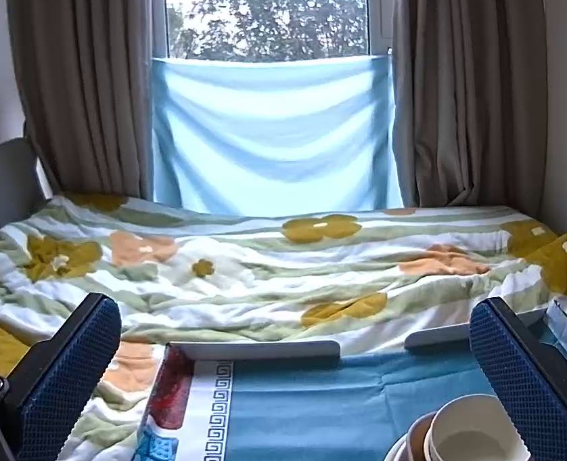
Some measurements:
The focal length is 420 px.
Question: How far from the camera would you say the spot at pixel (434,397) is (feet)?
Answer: about 1.8 feet

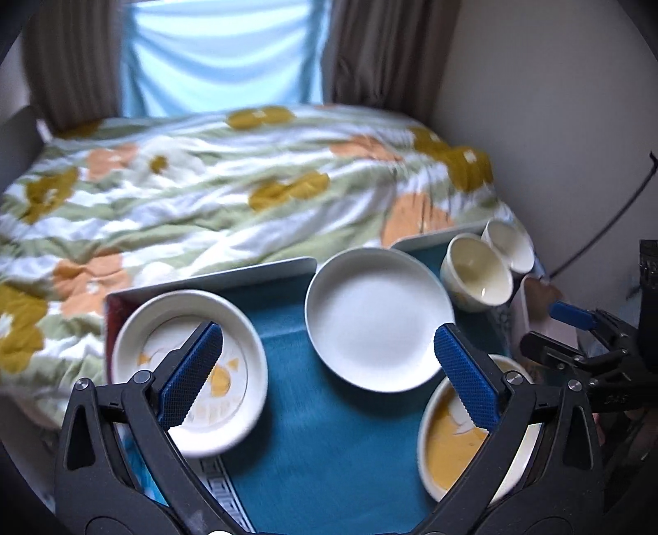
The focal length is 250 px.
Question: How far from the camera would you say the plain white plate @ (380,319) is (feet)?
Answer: about 1.0 feet

